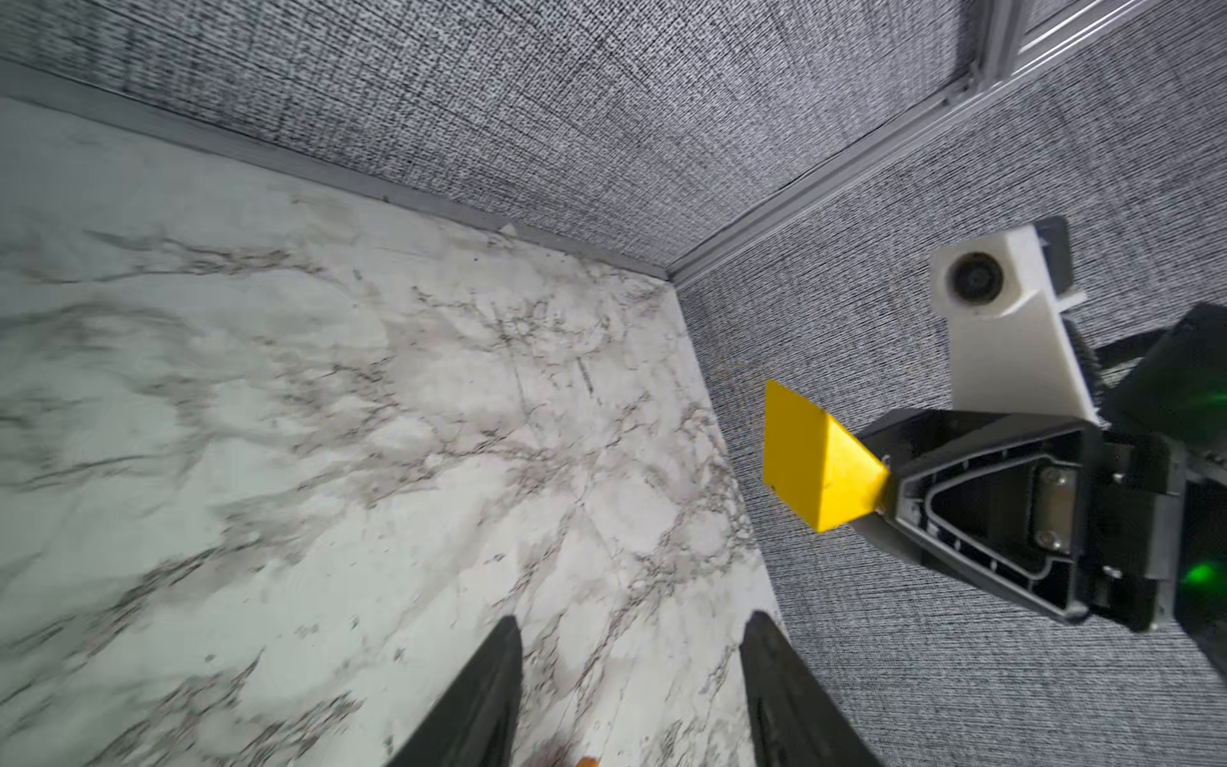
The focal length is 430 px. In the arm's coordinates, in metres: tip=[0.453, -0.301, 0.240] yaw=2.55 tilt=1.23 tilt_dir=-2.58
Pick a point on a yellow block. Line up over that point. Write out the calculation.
Yellow block: at (824, 472)
Where the gripper would land: (285, 674)
Error right in the image ≈ 0.048 m
Error up in the image ≈ 0.043 m
Image right, in the arm's axes = (cos(yaw), sin(yaw)) = (cos(2.55), sin(2.55)) = (-0.830, 0.558)
Image up, in the arm's axes = (-sin(yaw), cos(yaw)) = (-0.558, -0.830)
Move = error right × image right + error up × image up = 0.048 × (-0.830, 0.558) + 0.043 × (-0.558, -0.830) = (-0.064, -0.009) m
Goal = tip + move = (0.453, -0.301) + (-0.064, -0.009) = (0.389, -0.310) m
Distance to move = √((-0.064)² + (-0.009)²) = 0.065 m
Lined up to begin with (within 0.02 m)? 0.065 ≥ 0.02, so no
